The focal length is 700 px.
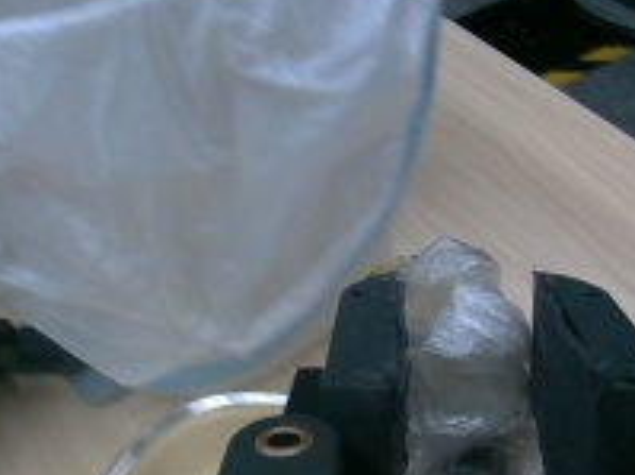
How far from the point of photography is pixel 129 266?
0.294 metres

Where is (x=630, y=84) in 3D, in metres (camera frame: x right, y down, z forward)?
(0.723, -0.355, 1.547)

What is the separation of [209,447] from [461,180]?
0.307m

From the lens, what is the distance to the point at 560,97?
55.1 cm

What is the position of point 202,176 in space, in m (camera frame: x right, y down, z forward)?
(-0.042, -0.022, 0.269)

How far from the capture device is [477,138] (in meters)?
0.527

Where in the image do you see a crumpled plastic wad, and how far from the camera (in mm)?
(464, 365), 97 mm

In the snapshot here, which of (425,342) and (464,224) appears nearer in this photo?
(425,342)

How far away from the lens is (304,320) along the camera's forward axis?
357 millimetres

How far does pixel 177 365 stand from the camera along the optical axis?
34.5 centimetres

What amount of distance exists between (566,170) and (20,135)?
0.374m

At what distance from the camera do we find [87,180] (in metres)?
0.262

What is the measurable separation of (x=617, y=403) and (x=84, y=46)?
0.665 ft

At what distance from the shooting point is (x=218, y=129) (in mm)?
260

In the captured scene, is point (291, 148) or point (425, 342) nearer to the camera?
point (425, 342)

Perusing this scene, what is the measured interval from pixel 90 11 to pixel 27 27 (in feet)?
0.063

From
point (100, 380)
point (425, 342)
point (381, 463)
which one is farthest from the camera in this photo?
point (100, 380)

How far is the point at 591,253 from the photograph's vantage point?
439 mm
